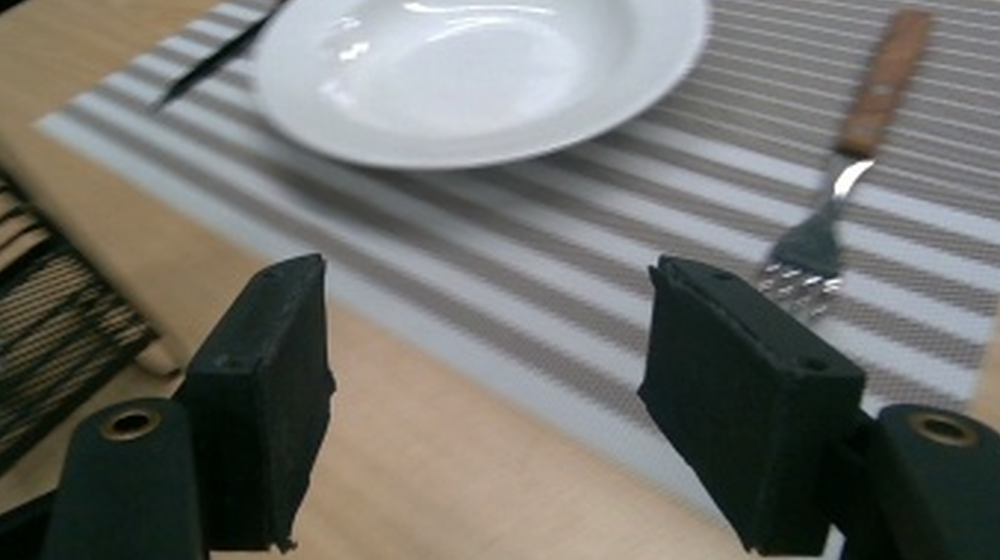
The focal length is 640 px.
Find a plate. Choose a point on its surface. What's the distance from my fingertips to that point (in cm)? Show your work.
Where the fingertips would meet: pixel (483, 305), depth ≈ 11.2 cm
Plate: pixel (479, 39), depth ≈ 33.9 cm
Ahead = object depth − fingertip depth = 33.9 − 11.2 = 22.7 cm
Right of the fingertips ≈ 1.6 cm
Down from the fingertips ≈ -12.7 cm
Total distance = √(ahead² + right² + down²) = √(22.7² + 1.6² + (-12.7)²) = 26.1 cm
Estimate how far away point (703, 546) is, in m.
0.17
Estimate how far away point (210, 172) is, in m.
0.31
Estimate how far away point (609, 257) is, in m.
0.24
